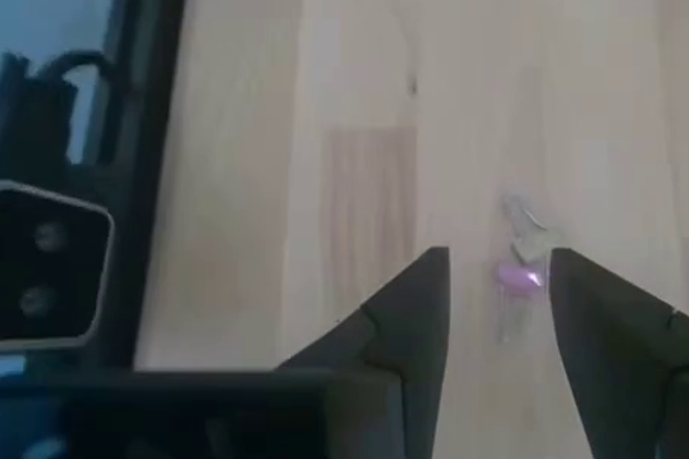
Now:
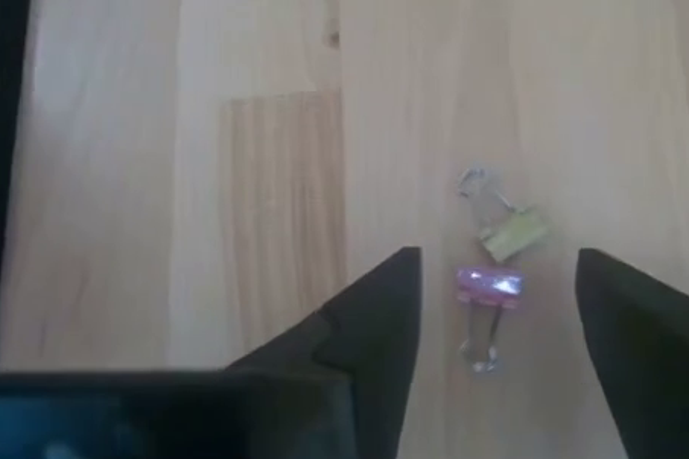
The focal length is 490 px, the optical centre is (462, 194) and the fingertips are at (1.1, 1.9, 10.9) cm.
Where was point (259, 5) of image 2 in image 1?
[358, 59]
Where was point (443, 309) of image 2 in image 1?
[484, 295]
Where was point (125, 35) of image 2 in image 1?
[254, 74]
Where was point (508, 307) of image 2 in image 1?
[530, 296]
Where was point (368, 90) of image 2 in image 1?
[438, 130]
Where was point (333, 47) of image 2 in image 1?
[413, 95]
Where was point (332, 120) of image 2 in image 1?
[409, 150]
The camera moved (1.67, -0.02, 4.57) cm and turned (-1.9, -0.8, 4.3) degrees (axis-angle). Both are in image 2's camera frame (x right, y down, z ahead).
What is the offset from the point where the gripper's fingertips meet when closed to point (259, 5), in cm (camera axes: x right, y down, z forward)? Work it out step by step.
Match in image 1: (358, 59)
Lens distortion: small
Corrected for the turn = (358, 59) rotated by (1.9, 0.8, -4.3) degrees = (354, 50)
Disparity in x = 354 − 259 = 95 px
Pixels from centre = 354 − 462 = -108 px
Depth = (focal length × move right − pixels from centre × move ahead) ÷ disparity = (490 × 1.67 − (-108) × 4.57) ÷ 95 = (818.3 − (-493.56)) ÷ 95 = 1311.86 ÷ 95 = 13.8 cm
Right of the camera = (x − centre x) × depth ÷ focal length = (259 − 462) × 13.8 ÷ 490 = -5.7 cm
Down from the camera = (y − centre y) × depth ÷ focal length = (5 − 194) × 13.8 ÷ 490 = -5.3 cm
Offset = (right, down, depth) − fingertips = (-5.7, -5.3, 13.8) − (1.1, 1.9, 10.9) = (-6.8, -7.2, 2.9) cm
Between the fingers? no
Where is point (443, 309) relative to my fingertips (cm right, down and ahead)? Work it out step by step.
Match in image 1: (484, 295)
Lens distortion: small
Corrected for the turn = (484, 295) rotated by (1.9, 0.8, -4.3) degrees = (498, 276)
Disparity in x = 498 − 443 = 55 px
Pixels from centre = 498 − 462 = 36 px
Depth = (focal length × move right − pixels from centre × move ahead) ÷ disparity = (490 × 1.67 − 36 × 4.57) ÷ 55 = (818.3 − 164.52) ÷ 55 = 653.78 ÷ 55 = 11.9 cm
Right of the camera = (x − centre x) × depth ÷ focal length = (443 − 462) × 11.9 ÷ 490 = -0.5 cm
Down from the camera = (y − centre y) × depth ÷ focal length = (309 − 194) × 11.9 ÷ 490 = 2.8 cm
Offset = (right, down, depth) − fingertips = (-0.5, 2.8, 11.9) − (1.1, 1.9, 10.9) = (-1.6, 0.9, 1.0) cm
Between the fingers? maybe
